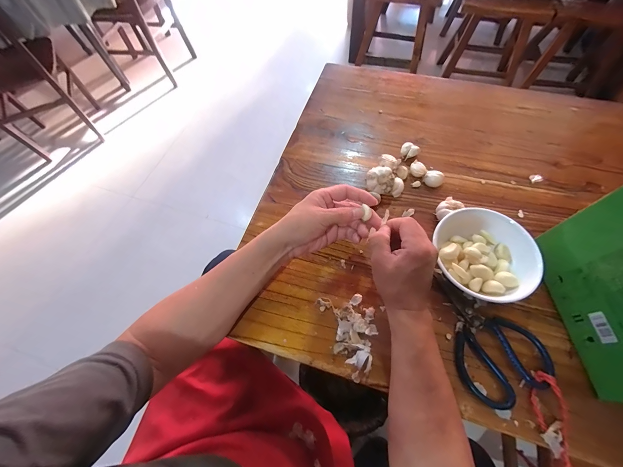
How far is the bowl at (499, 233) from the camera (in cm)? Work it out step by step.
Edge pixels: (438, 261), (543, 261)
Real size ≈ 16.2 cm
Size in the image = 543 − 438 = 105 px
Focal length ≈ 260 px
Depth = focal length × real size / size in the image = 260 × 16.2 / 105 = 40.1 cm
